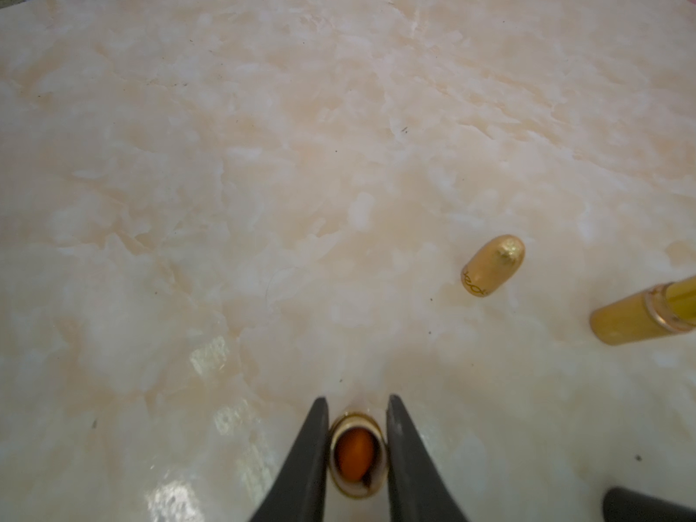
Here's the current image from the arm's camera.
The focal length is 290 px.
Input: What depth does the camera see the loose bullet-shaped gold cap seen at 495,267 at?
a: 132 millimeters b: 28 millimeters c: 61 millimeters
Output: a
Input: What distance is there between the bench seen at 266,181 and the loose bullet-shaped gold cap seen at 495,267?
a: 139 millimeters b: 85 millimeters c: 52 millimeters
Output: a
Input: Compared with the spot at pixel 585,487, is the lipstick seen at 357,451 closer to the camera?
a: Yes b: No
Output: a
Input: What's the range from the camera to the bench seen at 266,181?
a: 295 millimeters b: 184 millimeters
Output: b
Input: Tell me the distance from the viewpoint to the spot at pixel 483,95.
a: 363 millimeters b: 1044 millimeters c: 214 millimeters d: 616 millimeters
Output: c
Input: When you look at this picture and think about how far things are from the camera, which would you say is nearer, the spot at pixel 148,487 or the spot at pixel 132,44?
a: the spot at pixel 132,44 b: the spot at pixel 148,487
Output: b
